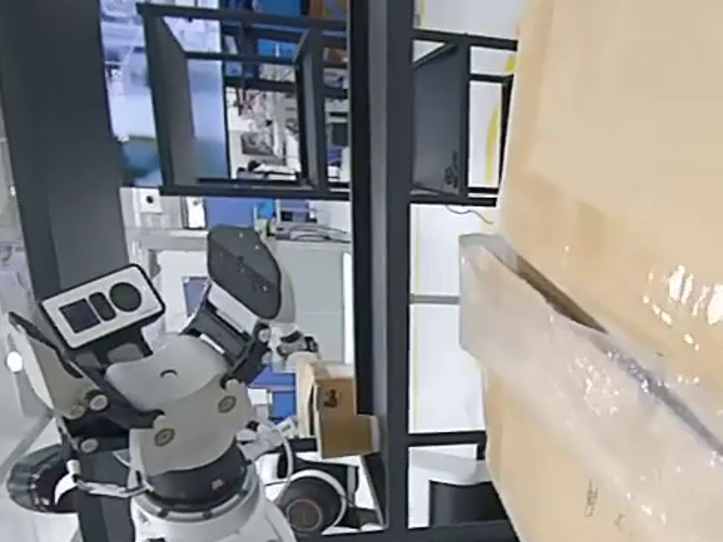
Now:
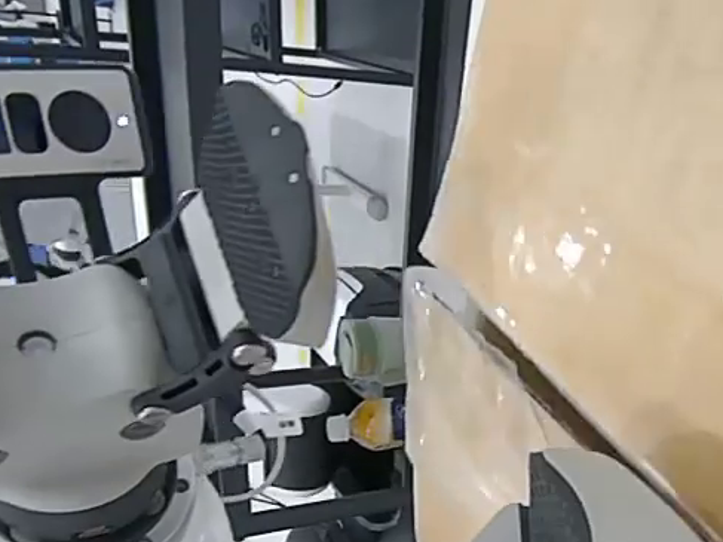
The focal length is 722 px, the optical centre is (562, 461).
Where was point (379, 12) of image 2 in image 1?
hidden
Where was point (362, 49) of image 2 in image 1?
hidden
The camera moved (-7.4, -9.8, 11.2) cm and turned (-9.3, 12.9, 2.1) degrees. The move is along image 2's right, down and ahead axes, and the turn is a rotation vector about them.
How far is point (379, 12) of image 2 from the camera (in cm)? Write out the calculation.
Same point in image 1: hidden, so can't triangulate
Depth by eye ≈ 139.6 cm
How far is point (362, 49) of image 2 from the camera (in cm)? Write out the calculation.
Same point in image 1: hidden, so can't triangulate
Depth by eye ≈ 148.5 cm
